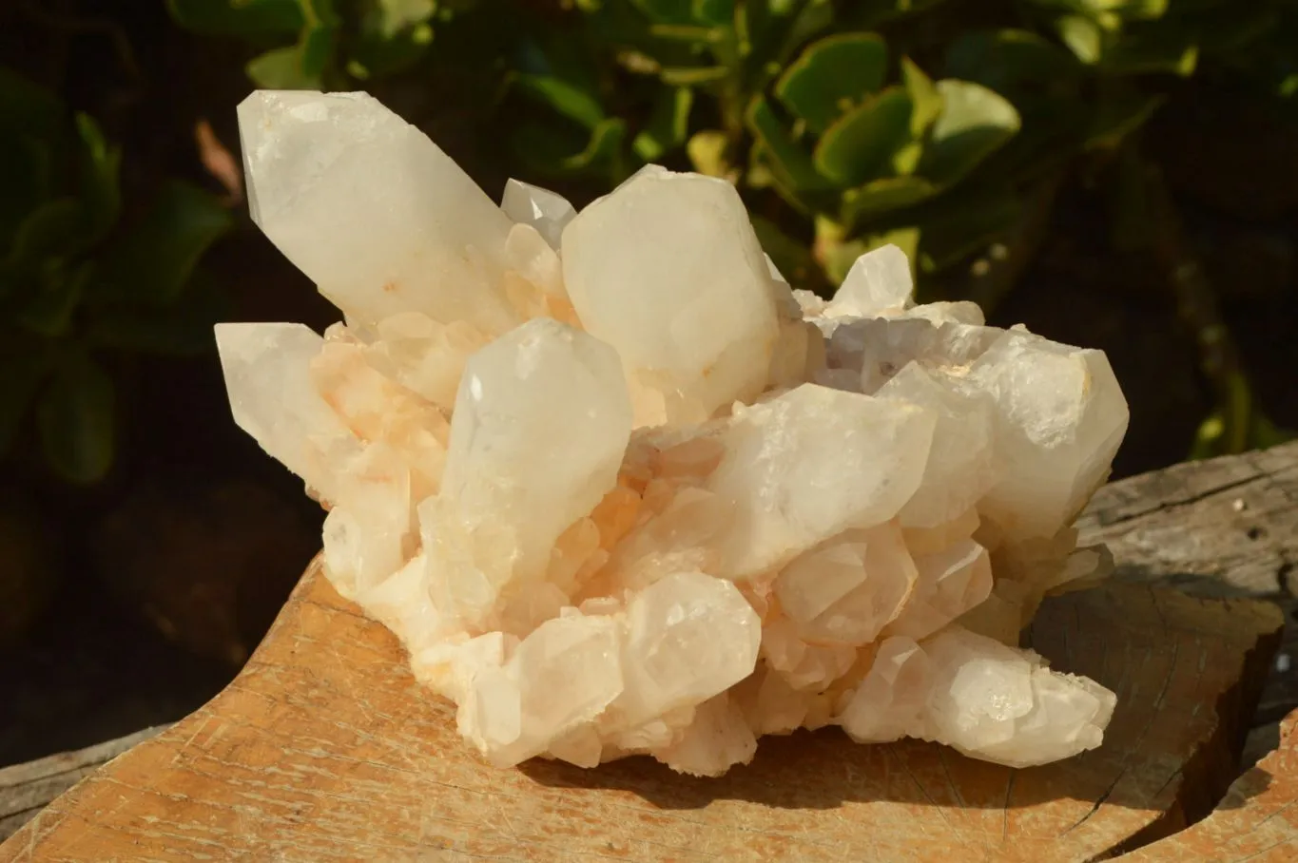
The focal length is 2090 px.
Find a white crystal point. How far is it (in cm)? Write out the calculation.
Pixel: (523, 461)
Endpoints: (454, 611), (580, 331)
Span in pixels = √((580 - 454)² + (611 - 331)²) = 307 px
Actual span ≈ 5.0 cm
Depth = focal length · actual span / span in pixels = 2090 · 5.0 / 307 = 34.0 cm
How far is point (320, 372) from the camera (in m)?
0.38
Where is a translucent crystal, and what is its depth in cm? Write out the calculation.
Pixel: (665, 462)
Endpoints: (223, 326), (1113, 696)
Span in pixels = √((1113 - 223)² + (696 - 326)²) = 964 px
Actual span ≈ 16.5 cm
Depth = focal length · actual span / span in pixels = 2090 · 16.5 / 964 = 35.8 cm
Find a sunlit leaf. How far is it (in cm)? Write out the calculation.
Pixel: (834, 78)
Endpoints: (788, 108), (884, 43)
Span in pixels = √((884 - 788)² + (108 - 43)²) = 116 px
Actual span ≈ 2.9 cm
Depth = focal length · actual span / span in pixels = 2090 · 2.9 / 116 = 52.2 cm
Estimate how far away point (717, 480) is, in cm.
35.6
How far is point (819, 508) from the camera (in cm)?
34.5
